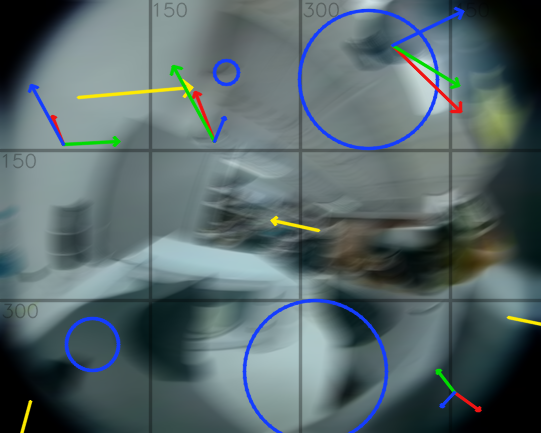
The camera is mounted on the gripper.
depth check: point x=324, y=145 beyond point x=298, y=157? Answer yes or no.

no

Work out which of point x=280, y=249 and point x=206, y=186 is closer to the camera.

point x=206, y=186

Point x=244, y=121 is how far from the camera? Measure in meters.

about 1.88 metres

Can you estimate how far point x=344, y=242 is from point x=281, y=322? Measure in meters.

about 5.69 metres

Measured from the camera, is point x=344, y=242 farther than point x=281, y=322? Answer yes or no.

yes

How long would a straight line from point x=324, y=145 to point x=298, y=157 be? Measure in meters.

about 0.80 metres

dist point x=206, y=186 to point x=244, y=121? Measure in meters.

about 1.96 metres

